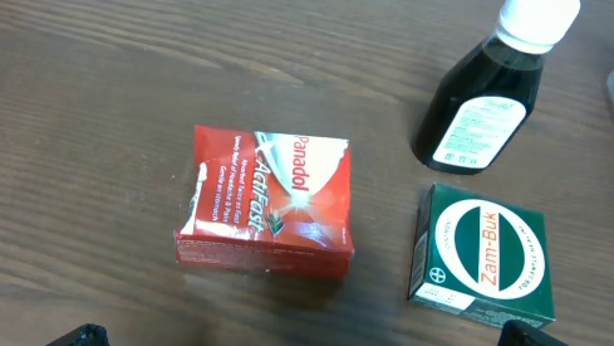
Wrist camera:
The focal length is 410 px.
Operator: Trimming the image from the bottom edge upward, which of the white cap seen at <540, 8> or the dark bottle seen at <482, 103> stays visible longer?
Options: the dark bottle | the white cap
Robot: the white cap
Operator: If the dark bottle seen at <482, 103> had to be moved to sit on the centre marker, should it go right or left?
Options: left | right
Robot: left
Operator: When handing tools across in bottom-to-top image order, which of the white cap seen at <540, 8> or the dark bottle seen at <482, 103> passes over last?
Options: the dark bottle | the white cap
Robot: the white cap
